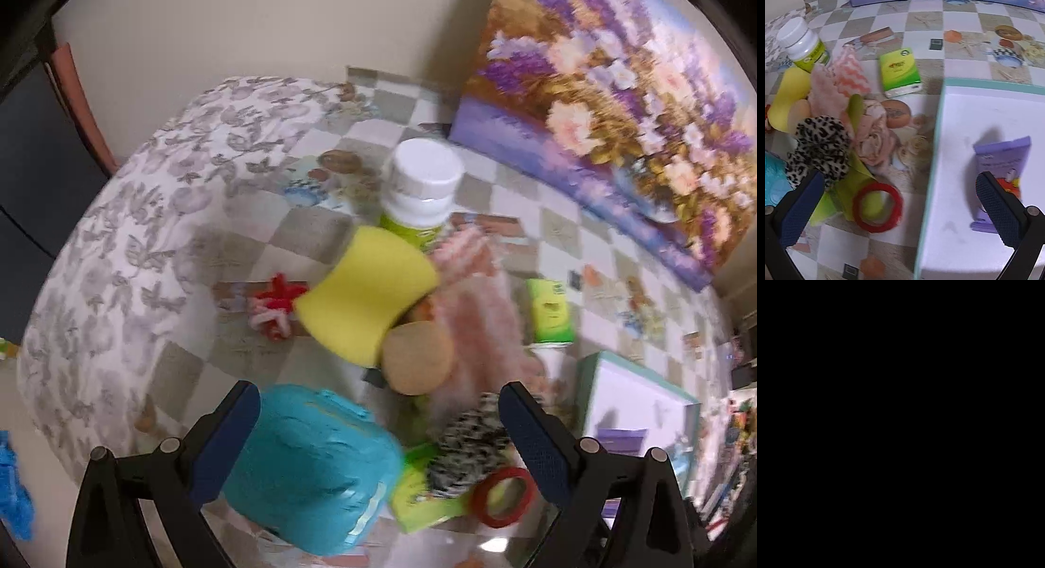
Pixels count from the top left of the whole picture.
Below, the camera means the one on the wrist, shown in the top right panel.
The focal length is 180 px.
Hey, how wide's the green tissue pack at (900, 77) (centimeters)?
Edge to edge, the green tissue pack at (900, 77) spans 4.9 cm.
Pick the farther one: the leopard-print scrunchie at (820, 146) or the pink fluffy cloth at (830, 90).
Of the leopard-print scrunchie at (820, 146) and the pink fluffy cloth at (830, 90), the one with the larger depth is the pink fluffy cloth.
